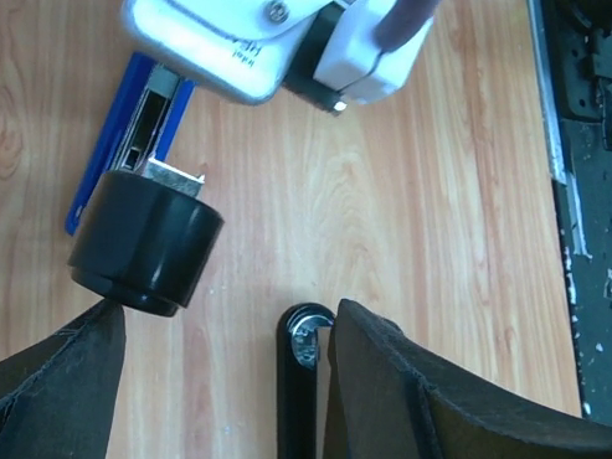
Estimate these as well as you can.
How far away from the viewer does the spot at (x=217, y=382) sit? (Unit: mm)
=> 262mm from the camera.
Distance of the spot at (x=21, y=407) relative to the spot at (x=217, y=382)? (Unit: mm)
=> Roughly 198mm.
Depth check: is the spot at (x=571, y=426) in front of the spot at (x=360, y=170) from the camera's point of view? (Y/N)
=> Y
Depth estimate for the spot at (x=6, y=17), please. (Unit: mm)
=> The depth is 248mm.
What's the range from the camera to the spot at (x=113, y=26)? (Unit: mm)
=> Its depth is about 274mm.
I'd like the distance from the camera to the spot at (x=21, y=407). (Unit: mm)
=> I'd estimate 71mm.
